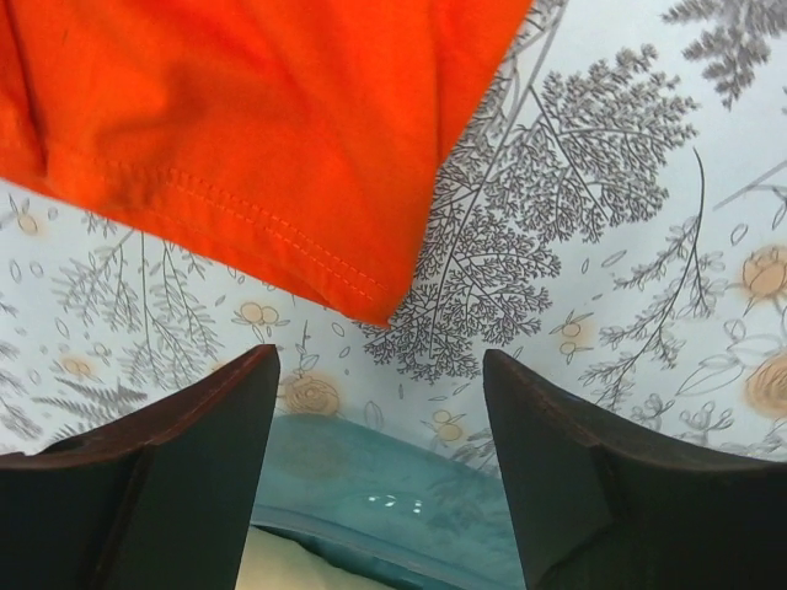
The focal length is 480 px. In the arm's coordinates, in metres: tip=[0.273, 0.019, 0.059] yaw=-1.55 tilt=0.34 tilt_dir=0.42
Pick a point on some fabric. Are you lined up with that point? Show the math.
Fabric: at (250, 132)
Going straight down, the gripper lands at: (393, 298)
Error right in the image ~ -0.048 m
Error up in the image ~ 0.057 m
Image right, in the arm's axes = (cos(yaw), sin(yaw)) = (cos(-1.55), sin(-1.55)) = (0.021, -1.000)
Image up, in the arm's axes = (-sin(yaw), cos(yaw)) = (1.000, 0.021)
Move = error right * image right + error up * image up = -0.048 * (0.021, -1.000) + 0.057 * (1.000, 0.021) = (0.056, 0.049) m
New position = tip + move = (0.273, 0.019) + (0.056, 0.049) = (0.329, 0.068) m
Length of the move = sqrt(0.056**2 + 0.049**2) = 0.074 m
Lined up (within 0.02 m)? 0.074 >= 0.02, so no
